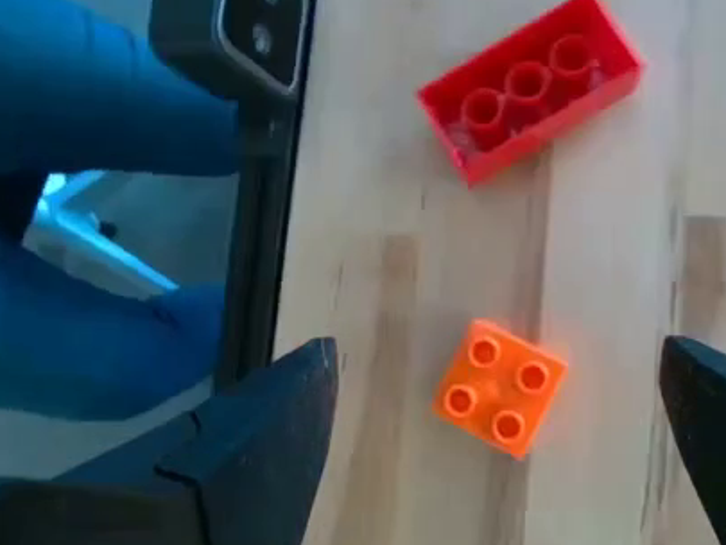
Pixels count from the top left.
Please report the distance between the lens and the black frame rail at column 269, row 207. Give it in inches. Digits only.
8.8
Estimate depth: the red block at column 529, row 81. Give it in inches. Digits only.
7.0
How far off is the small orange block at column 502, row 388 from whoever took this picture in inches? Digits only.
6.7
Report the depth value at the point at column 472, row 483. Give it in inches. Digits only.
7.4
I'd like the distance from the camera to the point at column 275, row 336. Give it in inches. Digits only.
8.6
I'd like the distance from the camera to the point at column 382, row 517. Give it in inches. Digits only.
7.7
Which is closer to where the photo was taken from, the point at column 549, row 142 or the point at column 22, row 85?
point at column 549, row 142
